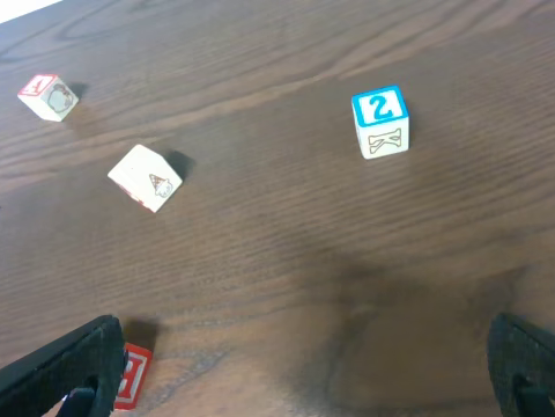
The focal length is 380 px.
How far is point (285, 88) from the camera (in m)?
0.301
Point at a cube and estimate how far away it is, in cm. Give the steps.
Location: (379, 109)
Endpoints: (374, 91), (390, 154)
Span in pixels = √((390 − 374)² + (154 − 91)²) = 65 px
True span ≈ 4.0 cm
Depth = focal length × true span ÷ span in pixels = 380 × 4.0 ÷ 65 = 23.4 cm
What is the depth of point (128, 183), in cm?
24.4
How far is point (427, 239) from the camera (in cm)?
20.5
